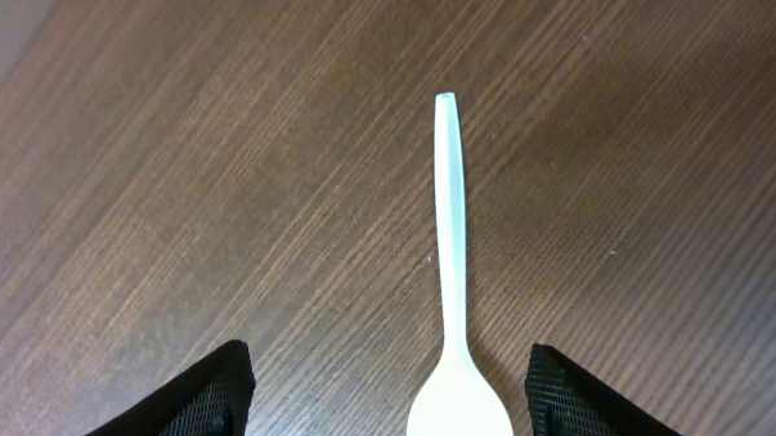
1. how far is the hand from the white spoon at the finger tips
70 mm
